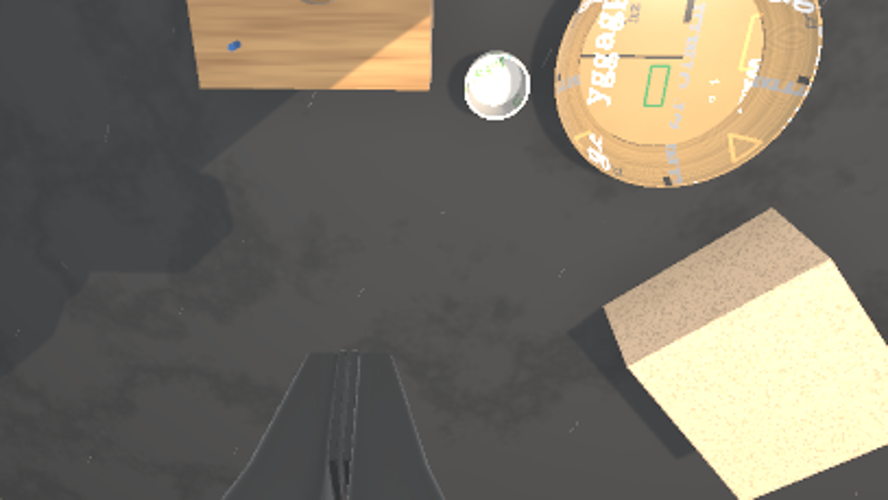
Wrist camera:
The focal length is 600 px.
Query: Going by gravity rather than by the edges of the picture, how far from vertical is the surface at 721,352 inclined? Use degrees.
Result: 90
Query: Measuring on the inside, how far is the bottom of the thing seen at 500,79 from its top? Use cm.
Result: 2.1
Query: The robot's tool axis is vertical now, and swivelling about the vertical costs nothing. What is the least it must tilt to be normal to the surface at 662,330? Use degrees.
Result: 90
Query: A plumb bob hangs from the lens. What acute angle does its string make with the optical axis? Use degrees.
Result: 28
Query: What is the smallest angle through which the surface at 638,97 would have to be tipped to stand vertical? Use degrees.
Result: 90
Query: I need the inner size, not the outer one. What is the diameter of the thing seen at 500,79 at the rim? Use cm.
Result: 3.6
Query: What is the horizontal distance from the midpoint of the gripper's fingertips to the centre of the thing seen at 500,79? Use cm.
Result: 4.5
